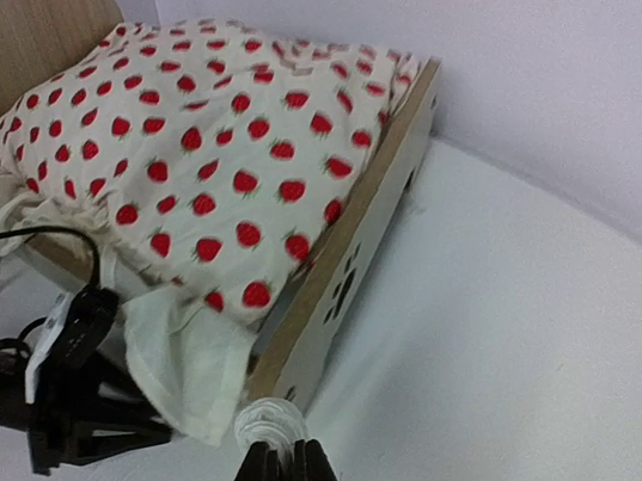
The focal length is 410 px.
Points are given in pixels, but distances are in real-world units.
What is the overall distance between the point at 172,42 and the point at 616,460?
55.4 centimetres

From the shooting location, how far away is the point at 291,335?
20.4 cm

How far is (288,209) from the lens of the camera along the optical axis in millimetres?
251

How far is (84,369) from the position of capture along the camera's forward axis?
0.24 m

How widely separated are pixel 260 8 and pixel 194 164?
1.500 ft

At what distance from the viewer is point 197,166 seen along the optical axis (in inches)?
11.07

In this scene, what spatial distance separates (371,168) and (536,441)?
26.6cm

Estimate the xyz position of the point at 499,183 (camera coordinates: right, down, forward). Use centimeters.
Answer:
(22.4, -7.2, 48.1)

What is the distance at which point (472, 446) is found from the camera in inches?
11.51

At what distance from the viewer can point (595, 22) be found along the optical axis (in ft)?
1.11

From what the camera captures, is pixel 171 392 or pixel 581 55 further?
pixel 581 55

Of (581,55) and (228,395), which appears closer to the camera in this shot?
(228,395)

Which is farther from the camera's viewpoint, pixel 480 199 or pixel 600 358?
pixel 480 199

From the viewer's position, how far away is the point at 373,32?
1.721 feet

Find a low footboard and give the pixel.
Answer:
(358, 260)

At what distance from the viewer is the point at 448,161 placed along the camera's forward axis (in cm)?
50.3

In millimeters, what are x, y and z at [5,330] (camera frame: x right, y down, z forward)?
(-341, 97, 347)

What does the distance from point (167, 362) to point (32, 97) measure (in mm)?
290
